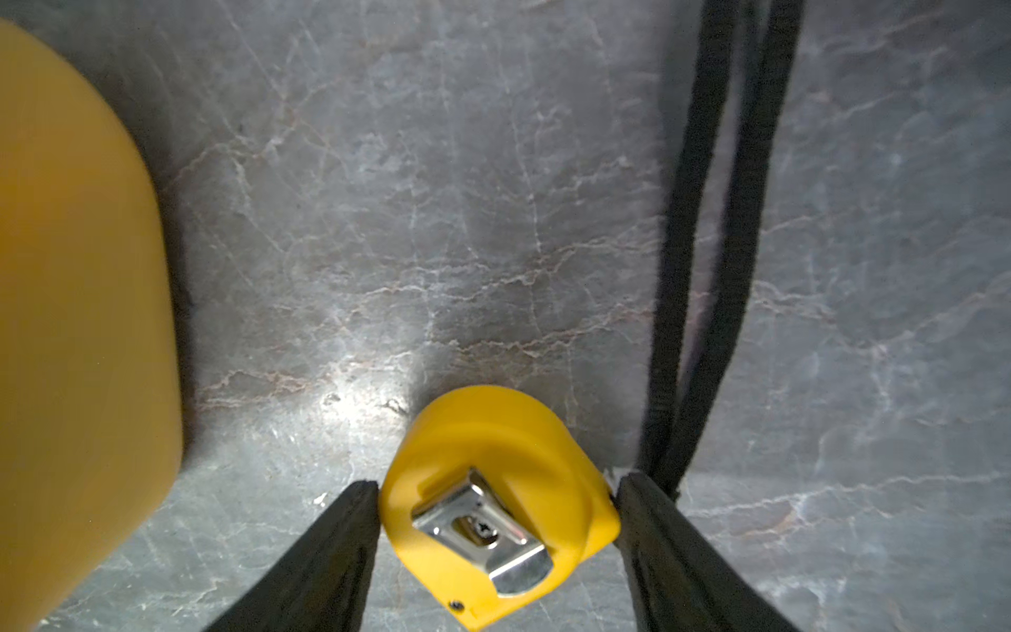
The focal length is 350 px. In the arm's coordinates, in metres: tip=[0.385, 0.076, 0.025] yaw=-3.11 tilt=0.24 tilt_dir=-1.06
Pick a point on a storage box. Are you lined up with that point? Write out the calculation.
Storage box: at (81, 273)
Where the gripper would land: (499, 507)
Error right in the image ≈ -0.091 m
Error up in the image ≈ 0.059 m
Image right, in the arm's axes = (cos(yaw), sin(yaw)) = (cos(-3.11), sin(-3.11)) = (-1.000, -0.032)
Image up, in the arm's axes = (-sin(yaw), cos(yaw)) = (0.032, -1.000)
Move = error right × image right + error up × image up = -0.091 × (-1.000, -0.032) + 0.059 × (0.032, -1.000) = (0.093, -0.056) m
Goal = tip + move = (0.385, 0.076) + (0.093, -0.056) = (0.478, 0.020) m
Distance to move = √(0.093² + (-0.056)²) = 0.109 m
Lined up (within 0.02 m)? 0.109 ≥ 0.02, so no
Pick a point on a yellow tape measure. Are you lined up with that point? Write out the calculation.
Yellow tape measure: at (492, 508)
Where the gripper would land: (499, 507)
Error right in the image ≈ 0.000 m
Error up in the image ≈ 0.011 m
Image right, in the arm's axes = (cos(yaw), sin(yaw)) = (cos(-3.11), sin(-3.11)) = (-1.000, -0.032)
Image up, in the arm's axes = (-sin(yaw), cos(yaw)) = (0.032, -1.000)
Move = error right × image right + error up × image up = 0.000 × (-1.000, -0.032) + 0.011 × (0.032, -1.000) = (0.000, -0.011) m
Goal = tip + move = (0.385, 0.076) + (0.000, -0.011) = (0.385, 0.065) m
Distance to move = √(0.000² + (-0.011)²) = 0.011 m
Lined up (within 0.02 m)? 0.011 < 0.02, so yes
